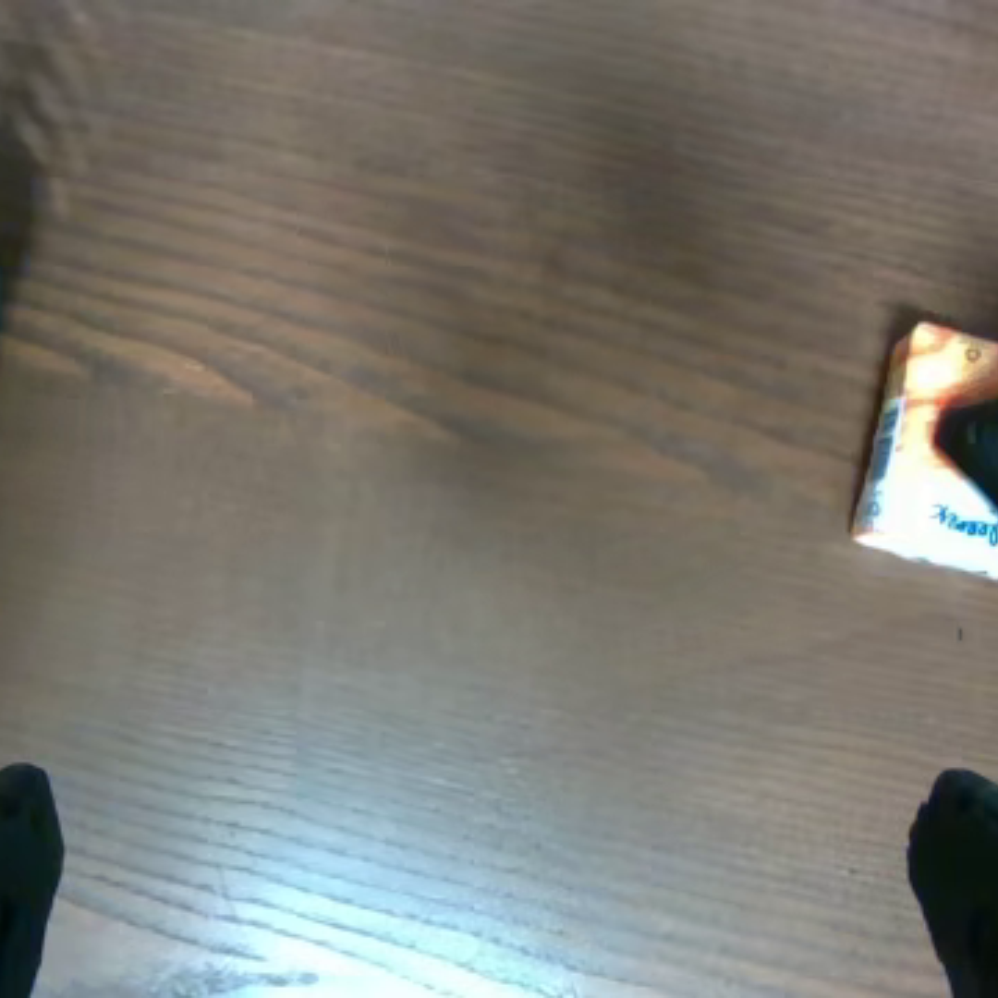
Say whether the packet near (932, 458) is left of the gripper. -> No
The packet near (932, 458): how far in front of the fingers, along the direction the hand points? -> 0.200 m
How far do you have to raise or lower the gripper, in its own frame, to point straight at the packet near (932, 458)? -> Down: 0.044 m
